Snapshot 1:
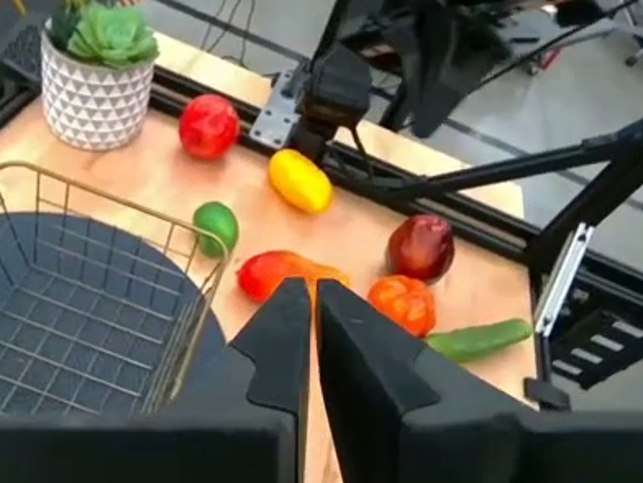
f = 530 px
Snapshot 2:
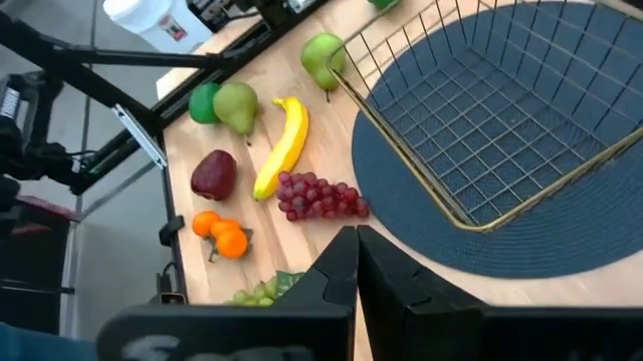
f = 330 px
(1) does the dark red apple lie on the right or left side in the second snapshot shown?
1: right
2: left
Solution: 2
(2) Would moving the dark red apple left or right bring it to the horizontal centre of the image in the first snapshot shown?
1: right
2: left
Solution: 2
